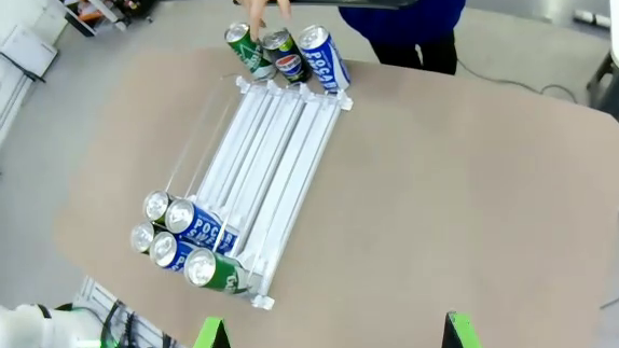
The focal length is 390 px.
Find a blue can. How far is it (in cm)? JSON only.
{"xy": [188, 220], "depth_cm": 52.0}
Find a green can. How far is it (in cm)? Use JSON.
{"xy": [211, 270], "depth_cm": 48.2}
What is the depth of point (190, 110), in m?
0.789
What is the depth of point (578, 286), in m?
0.476
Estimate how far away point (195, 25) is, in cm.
231.9
